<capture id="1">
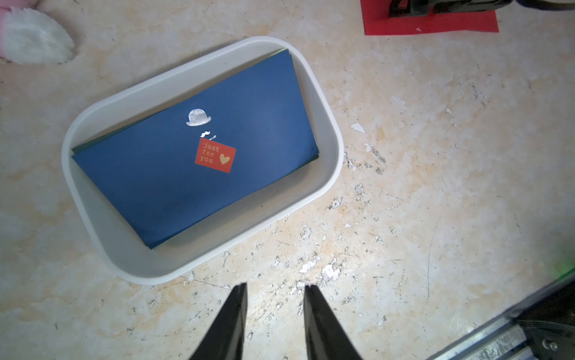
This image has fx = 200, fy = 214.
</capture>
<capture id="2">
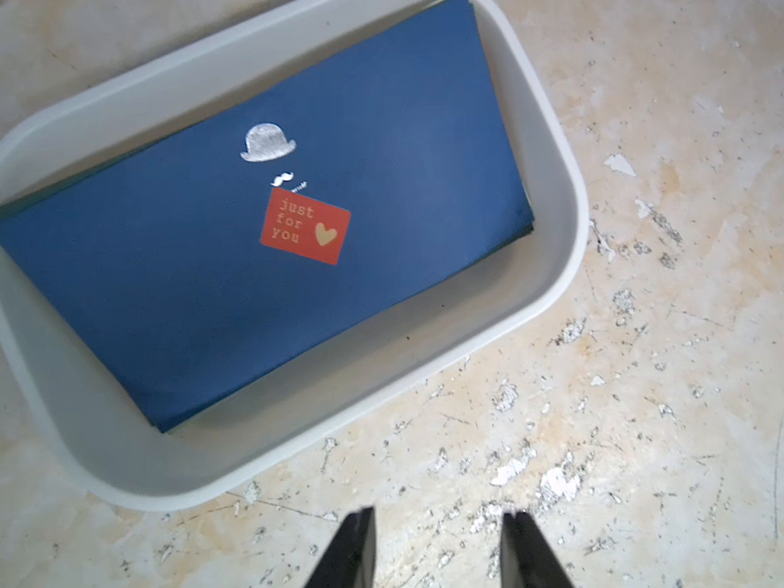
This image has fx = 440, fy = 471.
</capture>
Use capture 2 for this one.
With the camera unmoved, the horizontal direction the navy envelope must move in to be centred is right.
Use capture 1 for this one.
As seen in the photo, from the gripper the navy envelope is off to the left.
